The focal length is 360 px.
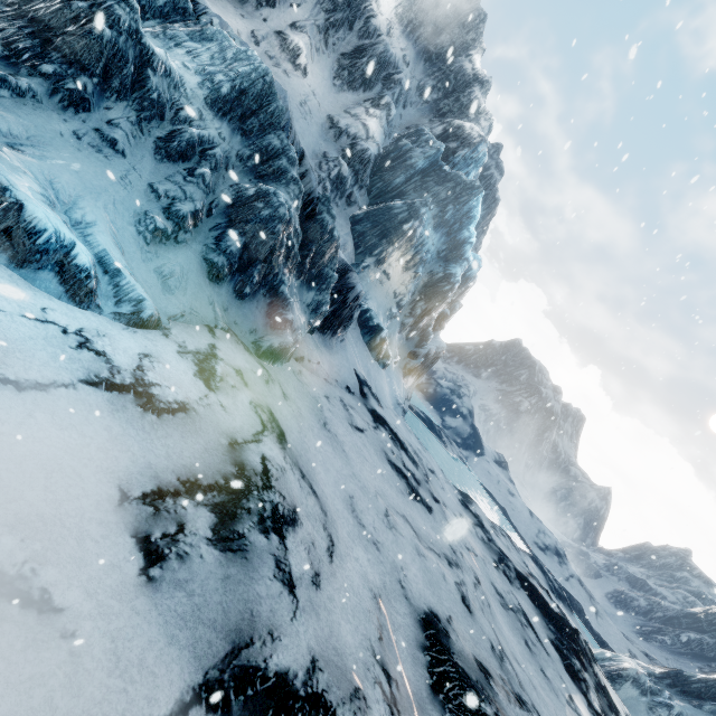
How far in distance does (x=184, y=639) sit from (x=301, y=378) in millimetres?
8241

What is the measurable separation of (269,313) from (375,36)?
27.1 m

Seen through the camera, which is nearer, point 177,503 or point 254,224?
point 177,503

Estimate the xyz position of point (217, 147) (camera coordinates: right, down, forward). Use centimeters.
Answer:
(-353, -531, 901)

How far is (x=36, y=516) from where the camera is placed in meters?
3.21

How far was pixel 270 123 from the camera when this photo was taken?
10.2 m

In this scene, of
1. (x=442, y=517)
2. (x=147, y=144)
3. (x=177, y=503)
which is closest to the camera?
(x=177, y=503)

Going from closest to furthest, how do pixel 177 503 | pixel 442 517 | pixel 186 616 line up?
pixel 186 616 < pixel 177 503 < pixel 442 517

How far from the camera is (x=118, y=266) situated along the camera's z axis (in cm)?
586

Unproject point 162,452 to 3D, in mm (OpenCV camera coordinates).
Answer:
(-2580, 1249, 4730)

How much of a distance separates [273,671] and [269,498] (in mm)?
2063

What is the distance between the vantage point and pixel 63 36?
6359mm

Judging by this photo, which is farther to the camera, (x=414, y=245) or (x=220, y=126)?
(x=414, y=245)

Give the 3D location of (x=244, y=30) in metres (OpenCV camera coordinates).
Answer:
(-5.58, -16.08, 17.59)

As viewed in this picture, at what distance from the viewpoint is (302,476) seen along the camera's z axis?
6.98m

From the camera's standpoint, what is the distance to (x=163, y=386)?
5414 mm

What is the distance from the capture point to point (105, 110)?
6996 mm

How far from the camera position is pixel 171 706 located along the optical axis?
3.02 m

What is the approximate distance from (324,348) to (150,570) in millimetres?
11827

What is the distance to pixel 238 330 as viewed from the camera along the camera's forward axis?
8.98 m

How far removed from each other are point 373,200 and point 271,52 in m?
9.52

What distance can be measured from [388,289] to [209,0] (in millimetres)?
16378

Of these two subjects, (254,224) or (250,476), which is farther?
(254,224)
